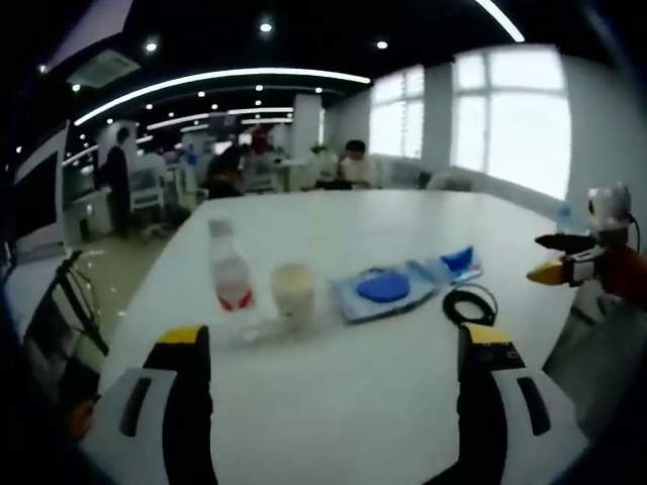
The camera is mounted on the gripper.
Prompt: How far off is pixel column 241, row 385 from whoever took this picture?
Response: 19.4 cm

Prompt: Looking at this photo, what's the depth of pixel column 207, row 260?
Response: 45.6 cm

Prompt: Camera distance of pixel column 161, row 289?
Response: 32.9 cm

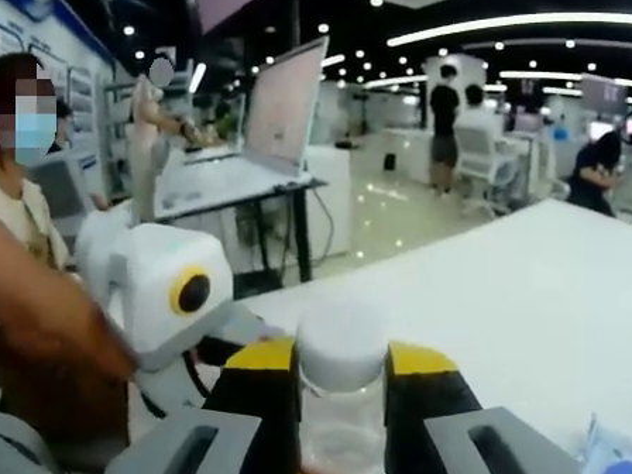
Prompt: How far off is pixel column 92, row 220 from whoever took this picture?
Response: 12.5 cm

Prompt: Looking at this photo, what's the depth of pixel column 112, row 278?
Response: 12.2 cm

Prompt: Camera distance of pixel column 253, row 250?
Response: 189.3 cm

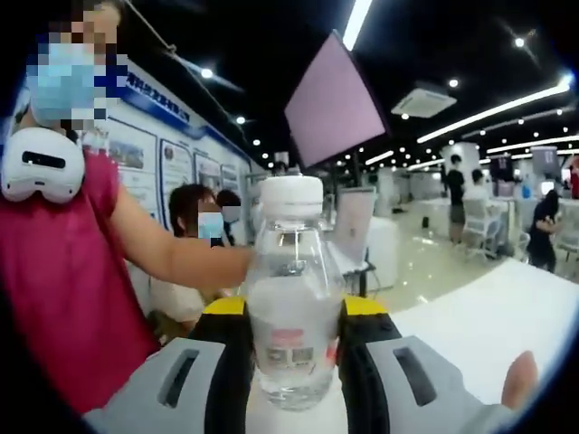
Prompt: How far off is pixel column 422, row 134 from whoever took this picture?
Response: 387.1 cm

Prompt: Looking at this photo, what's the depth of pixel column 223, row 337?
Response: 6.6 cm

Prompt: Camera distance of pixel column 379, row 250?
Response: 178.8 cm

